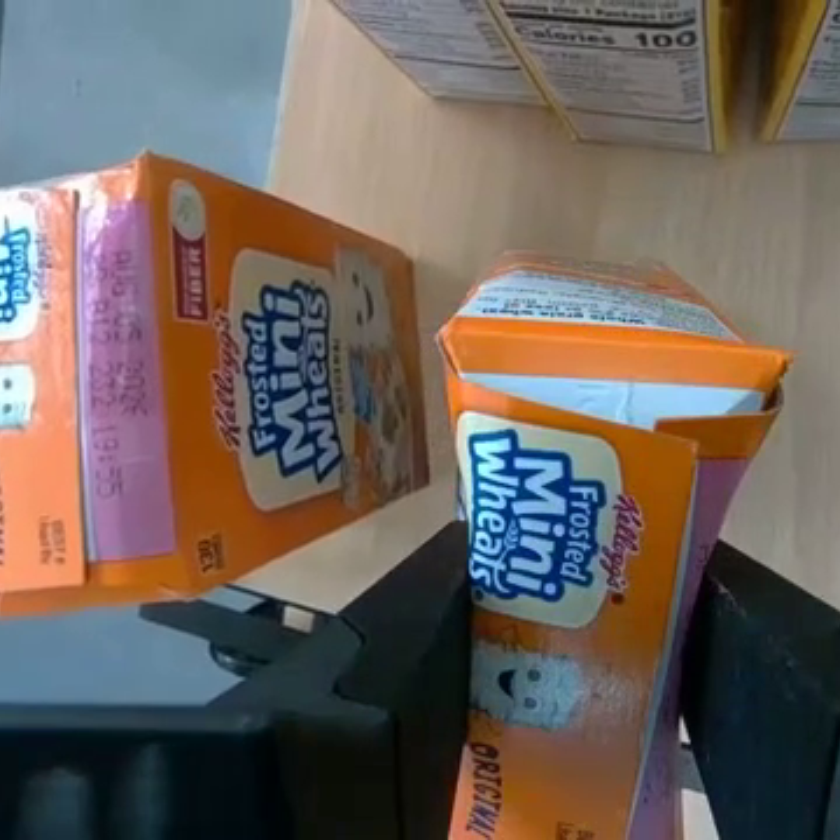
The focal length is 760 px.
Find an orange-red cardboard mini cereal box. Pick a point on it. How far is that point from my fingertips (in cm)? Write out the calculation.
Where the fingertips would meet: at (579, 558), depth ≈ 11.0 cm
Orange-red cardboard mini cereal box: at (185, 362), depth ≈ 12.3 cm
Ahead = object depth − fingertip depth = 12.3 − 11.0 = 1.3 cm
Right of the fingertips ≈ -6.3 cm
Down from the fingertips ≈ -2.9 cm
Total distance = √(ahead² + right² + down²) = √(1.3² + (-6.3)² + (-2.9)²) = 7.1 cm
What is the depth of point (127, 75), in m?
1.421
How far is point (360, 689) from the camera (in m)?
0.060
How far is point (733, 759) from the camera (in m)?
0.079
